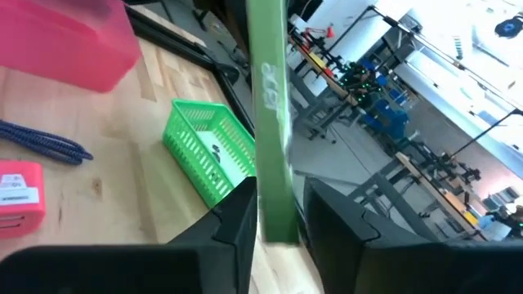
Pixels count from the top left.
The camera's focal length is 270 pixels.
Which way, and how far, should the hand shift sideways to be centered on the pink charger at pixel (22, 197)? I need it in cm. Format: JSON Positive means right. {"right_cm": -16.2}
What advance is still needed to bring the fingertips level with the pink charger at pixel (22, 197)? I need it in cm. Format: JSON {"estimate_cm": 4.9}
